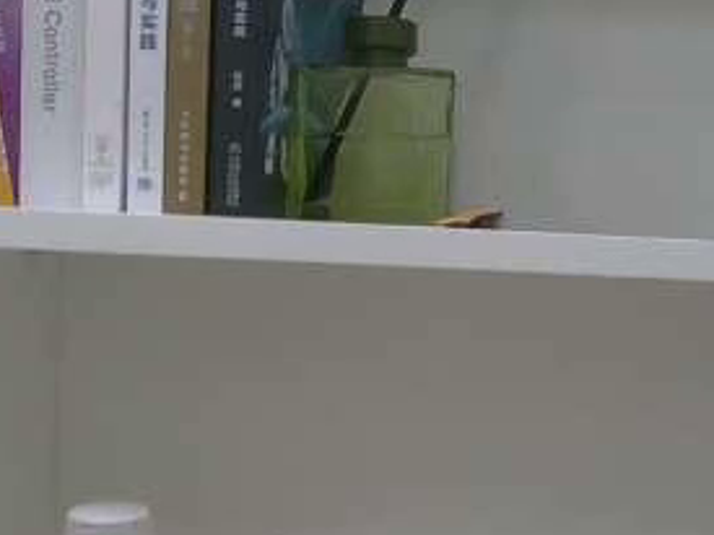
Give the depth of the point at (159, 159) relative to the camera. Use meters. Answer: 0.512 m.
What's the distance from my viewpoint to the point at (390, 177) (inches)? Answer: Maybe 22.2 in.
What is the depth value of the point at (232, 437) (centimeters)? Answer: I'd estimate 70.1 cm.
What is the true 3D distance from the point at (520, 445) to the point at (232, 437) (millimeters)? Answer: They're about 196 mm apart.
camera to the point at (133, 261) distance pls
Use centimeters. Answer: Roughly 70.5 cm.
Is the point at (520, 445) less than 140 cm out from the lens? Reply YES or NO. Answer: YES
